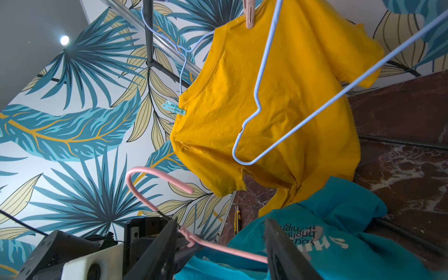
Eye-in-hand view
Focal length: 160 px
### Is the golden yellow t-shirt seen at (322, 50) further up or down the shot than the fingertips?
up

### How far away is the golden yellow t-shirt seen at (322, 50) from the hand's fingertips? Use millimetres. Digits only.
361

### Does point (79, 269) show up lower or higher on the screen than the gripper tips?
lower

